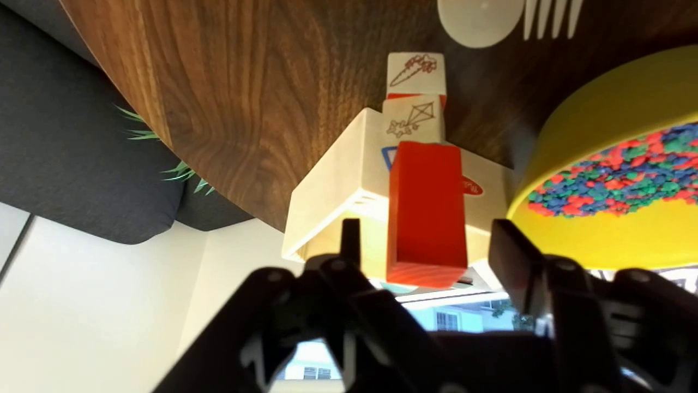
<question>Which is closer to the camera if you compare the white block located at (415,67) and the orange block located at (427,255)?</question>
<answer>The orange block</answer>
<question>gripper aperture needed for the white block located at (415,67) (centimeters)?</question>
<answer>Approx. 3 centimetres</answer>
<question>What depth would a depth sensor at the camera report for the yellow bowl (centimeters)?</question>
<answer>Approx. 17 centimetres</answer>
